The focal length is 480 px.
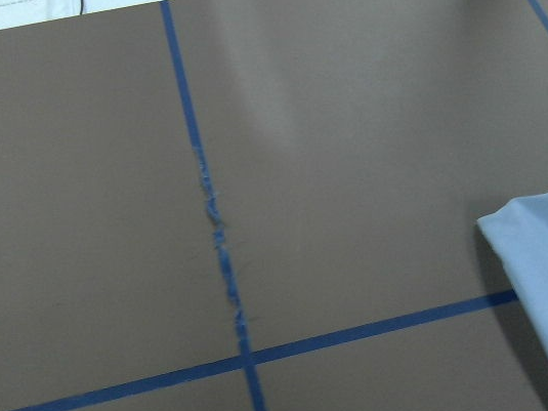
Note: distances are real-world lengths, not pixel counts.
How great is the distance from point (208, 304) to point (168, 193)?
0.364ft

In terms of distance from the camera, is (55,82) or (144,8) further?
(144,8)

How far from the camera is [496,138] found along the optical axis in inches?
18.19

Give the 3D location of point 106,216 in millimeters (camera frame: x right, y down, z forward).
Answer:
(-151, 10, 423)

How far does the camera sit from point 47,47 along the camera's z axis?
503 mm

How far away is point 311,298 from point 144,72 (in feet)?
0.943

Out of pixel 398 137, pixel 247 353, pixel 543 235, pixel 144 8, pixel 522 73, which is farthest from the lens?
pixel 144 8

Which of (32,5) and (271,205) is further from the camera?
(32,5)

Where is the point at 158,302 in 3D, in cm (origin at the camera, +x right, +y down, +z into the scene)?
(-9.6, 8.1, 39.1)

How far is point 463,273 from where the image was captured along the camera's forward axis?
1.327 ft

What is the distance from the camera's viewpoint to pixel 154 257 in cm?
40.7

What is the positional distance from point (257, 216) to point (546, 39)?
36.6cm

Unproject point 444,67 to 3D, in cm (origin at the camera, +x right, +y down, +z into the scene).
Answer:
(17.4, -14.2, 49.8)

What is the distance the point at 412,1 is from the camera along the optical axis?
1.758 feet

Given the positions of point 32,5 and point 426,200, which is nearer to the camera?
point 426,200

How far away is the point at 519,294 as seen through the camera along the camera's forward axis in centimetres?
39.6

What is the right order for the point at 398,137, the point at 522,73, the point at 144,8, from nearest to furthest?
the point at 398,137 → the point at 522,73 → the point at 144,8

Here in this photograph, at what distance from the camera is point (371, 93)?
48.3cm

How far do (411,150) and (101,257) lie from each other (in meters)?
0.299

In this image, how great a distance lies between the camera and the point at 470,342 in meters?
0.380

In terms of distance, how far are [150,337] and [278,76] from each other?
283mm

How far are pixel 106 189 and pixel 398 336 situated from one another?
0.938 feet

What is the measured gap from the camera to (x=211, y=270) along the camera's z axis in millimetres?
404
